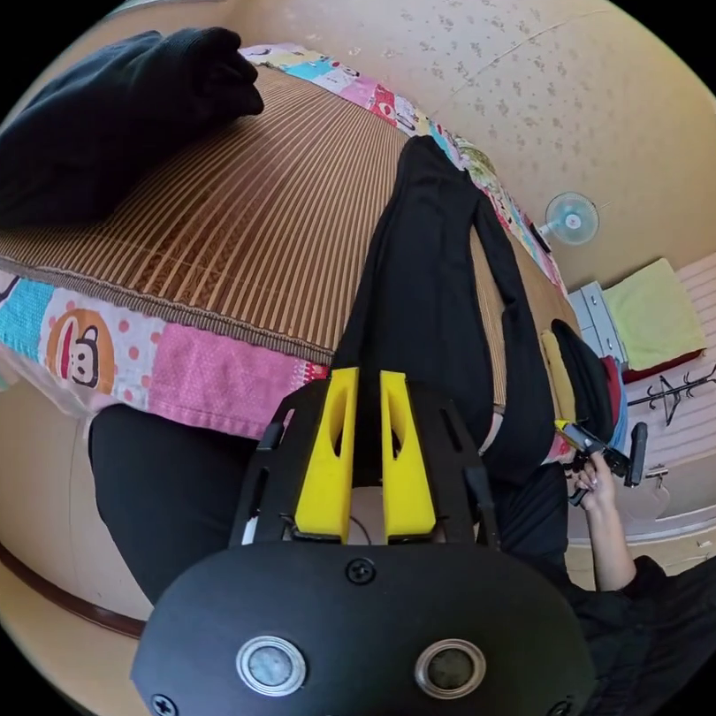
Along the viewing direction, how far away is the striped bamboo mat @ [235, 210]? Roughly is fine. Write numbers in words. twenty-five centimetres
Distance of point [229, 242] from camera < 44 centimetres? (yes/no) yes
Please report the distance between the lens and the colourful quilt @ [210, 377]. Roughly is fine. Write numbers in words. nineteen centimetres
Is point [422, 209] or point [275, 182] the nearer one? point [275, 182]
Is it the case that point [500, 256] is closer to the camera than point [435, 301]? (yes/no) no
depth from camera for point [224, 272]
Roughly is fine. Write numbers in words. twenty-two centimetres
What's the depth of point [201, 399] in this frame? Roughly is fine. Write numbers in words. nineteen centimetres
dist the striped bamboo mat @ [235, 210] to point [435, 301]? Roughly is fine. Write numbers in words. thirty centimetres
